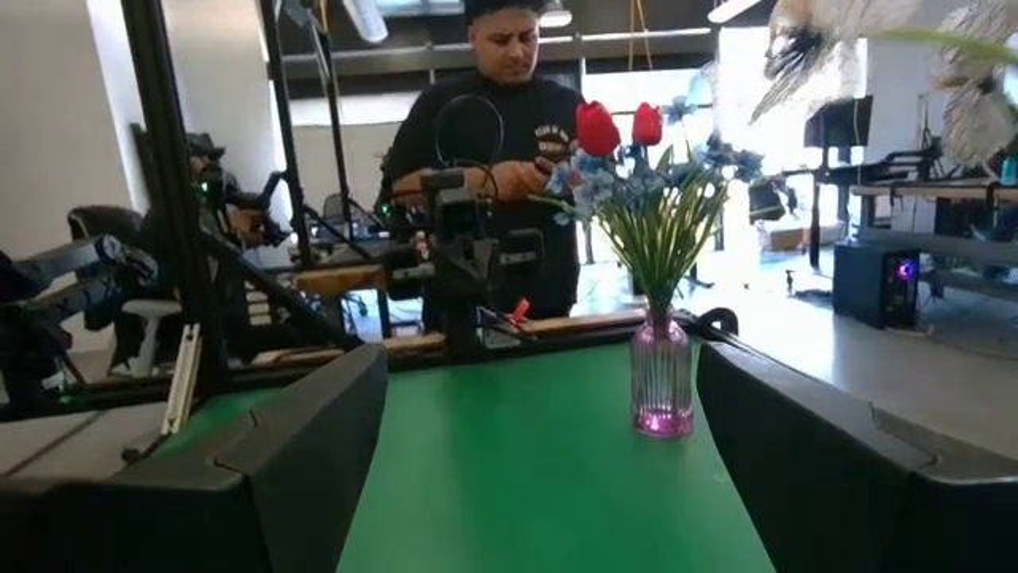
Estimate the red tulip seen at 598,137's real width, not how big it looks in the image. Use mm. 36 millimeters
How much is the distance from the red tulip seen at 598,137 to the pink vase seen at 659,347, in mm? 210 millimeters
